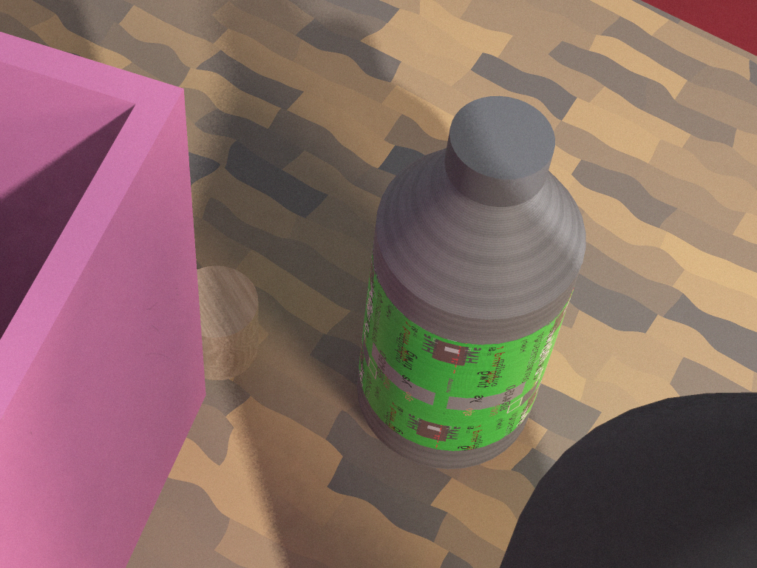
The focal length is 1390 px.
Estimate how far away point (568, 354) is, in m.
0.528
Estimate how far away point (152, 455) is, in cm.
45.8
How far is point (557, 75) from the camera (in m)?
0.604
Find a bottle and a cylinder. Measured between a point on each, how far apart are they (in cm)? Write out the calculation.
Bottle: at (468, 288), depth ~ 40.8 cm
Cylinder: at (227, 322), depth ~ 48.9 cm
Difference in the image plane ~ 8.0 cm
Depth difference = 48.9 - 40.8 = 8.1 cm
Straight-line distance = sqrt(difference in the image plane**2 + depth difference**2) = sqrt(8.0**2 + 8.1**2) = 11.4 cm
